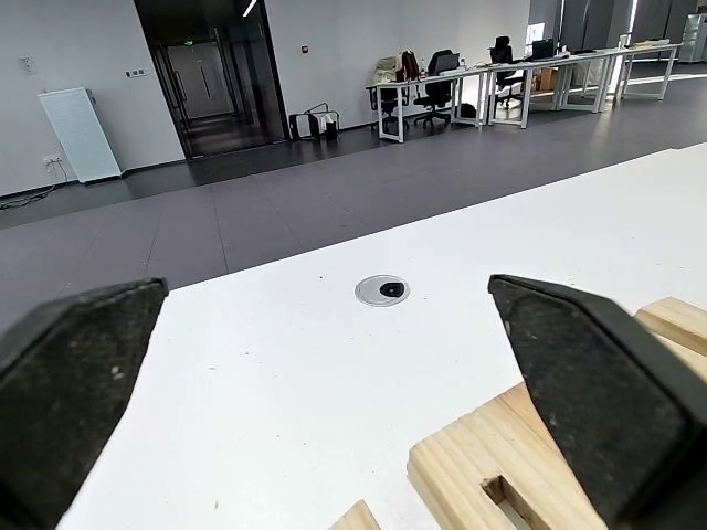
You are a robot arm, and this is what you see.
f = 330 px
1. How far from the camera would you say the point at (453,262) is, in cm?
It's roughly 43.3 cm from the lens.
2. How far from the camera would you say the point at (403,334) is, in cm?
It's roughly 32.3 cm from the lens.
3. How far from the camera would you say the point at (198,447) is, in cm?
It's roughly 24.1 cm from the lens.
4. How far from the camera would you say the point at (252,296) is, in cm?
It's roughly 42.0 cm from the lens.
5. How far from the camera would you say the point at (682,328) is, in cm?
It's roughly 24.8 cm from the lens.
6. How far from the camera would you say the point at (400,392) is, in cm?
It's roughly 26.1 cm from the lens.
